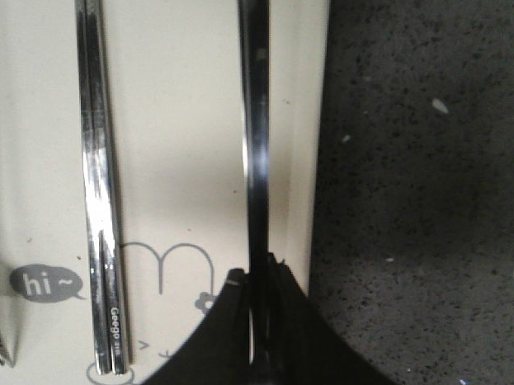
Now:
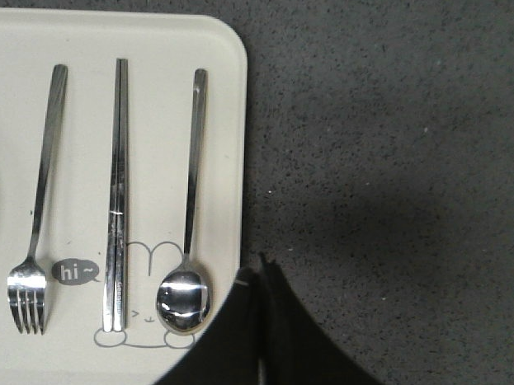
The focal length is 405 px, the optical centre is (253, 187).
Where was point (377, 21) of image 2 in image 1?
out of view
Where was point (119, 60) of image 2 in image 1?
out of view
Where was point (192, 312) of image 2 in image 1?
hidden
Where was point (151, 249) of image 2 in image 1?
[161, 254]
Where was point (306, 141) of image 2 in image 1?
[438, 70]
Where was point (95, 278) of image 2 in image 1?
[77, 294]
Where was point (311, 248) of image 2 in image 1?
[423, 259]
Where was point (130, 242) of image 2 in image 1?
[126, 243]
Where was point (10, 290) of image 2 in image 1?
out of view
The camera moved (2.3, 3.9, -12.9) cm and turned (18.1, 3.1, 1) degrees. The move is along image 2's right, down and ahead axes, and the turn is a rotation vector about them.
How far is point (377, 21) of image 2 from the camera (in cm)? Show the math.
Match in image 1: out of view, so can't triangulate
Estimated depth ~ 30.7 cm
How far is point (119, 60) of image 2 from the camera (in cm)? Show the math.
Match in image 1: out of view, so can't triangulate
Estimated depth ~ 29.5 cm
